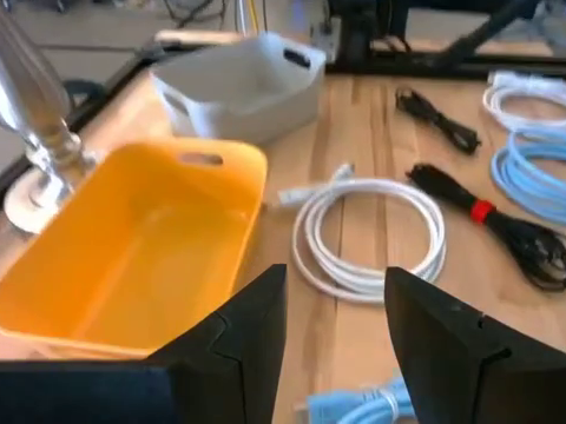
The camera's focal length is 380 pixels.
> How far back from the lens is point 500,296?
12 inches
> How far back from the lens is point 564,71?
23 inches
> How far back from the lens is point 298,293?
13 inches
> How far back from the lens is point 56,233?
11 inches
